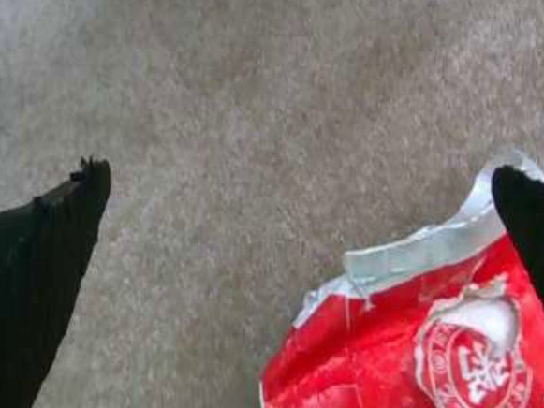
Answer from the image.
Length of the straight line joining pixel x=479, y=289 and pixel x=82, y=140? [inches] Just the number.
8.1
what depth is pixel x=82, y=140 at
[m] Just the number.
0.250
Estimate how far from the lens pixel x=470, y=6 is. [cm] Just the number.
27.0
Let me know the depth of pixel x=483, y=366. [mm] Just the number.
163
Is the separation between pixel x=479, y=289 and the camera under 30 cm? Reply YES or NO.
YES
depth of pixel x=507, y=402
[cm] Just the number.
16.1
